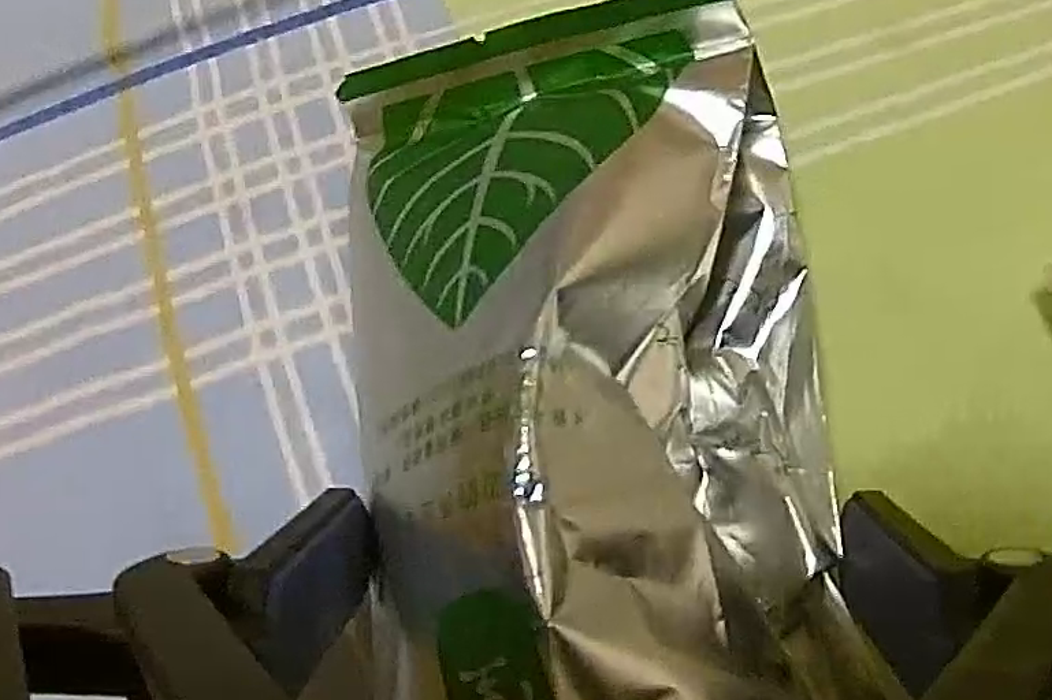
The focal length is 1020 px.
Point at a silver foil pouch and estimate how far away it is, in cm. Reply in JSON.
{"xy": [584, 341], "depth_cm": 13.3}
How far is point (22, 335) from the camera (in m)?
0.182
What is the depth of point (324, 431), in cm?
17.8
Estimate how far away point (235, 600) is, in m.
0.098
